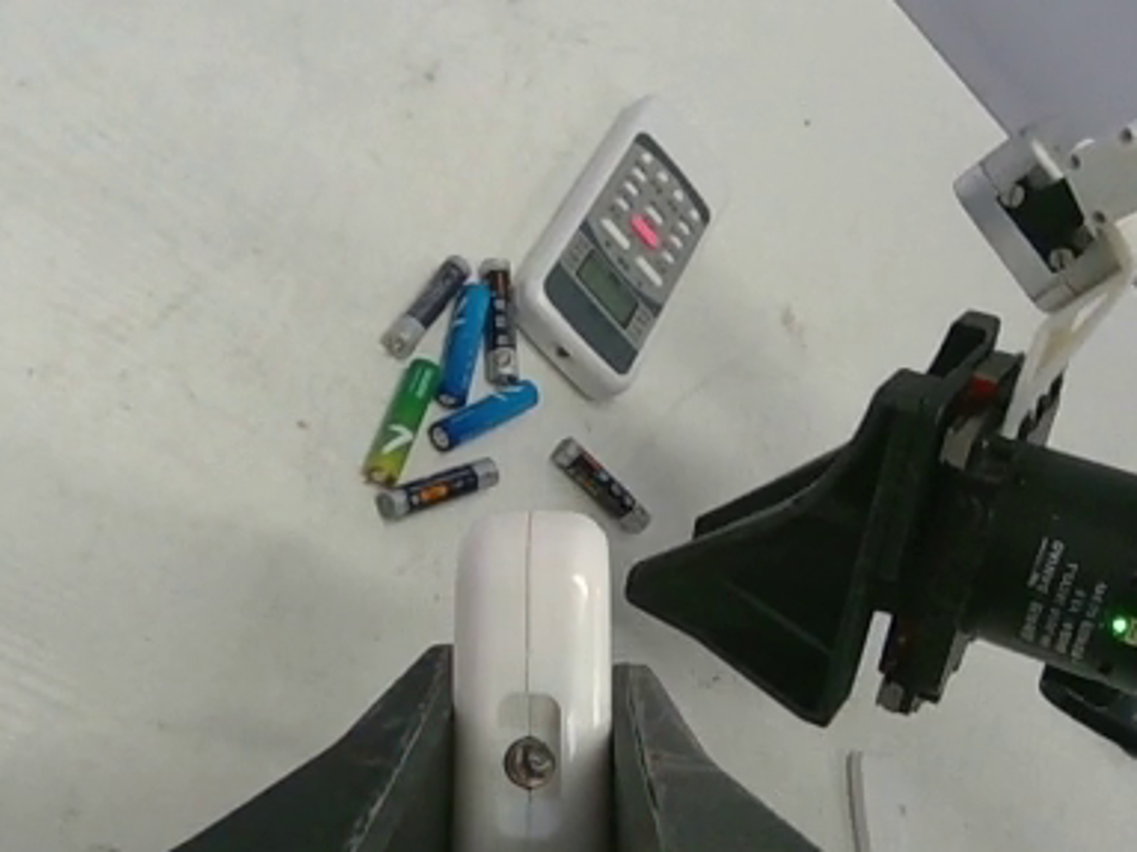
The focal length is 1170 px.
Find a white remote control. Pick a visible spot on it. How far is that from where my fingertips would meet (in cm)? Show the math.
Where the fingertips would meet: at (539, 682), depth ~ 14.9 cm
White remote control: at (529, 601), depth ~ 12.0 cm
Ahead = object depth - fingertip depth = 12.0 - 14.9 = -2.9 cm
Right of the fingertips ~ 0.0 cm
Down from the fingertips ~ -1.2 cm
Total distance = sqrt(ahead**2 + right**2 + down**2) = sqrt((-2.9)**2 + 0.0**2 + (-1.2)**2) = 3.1 cm
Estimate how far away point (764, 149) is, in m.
0.53
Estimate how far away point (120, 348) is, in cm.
30.7
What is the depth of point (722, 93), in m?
0.51
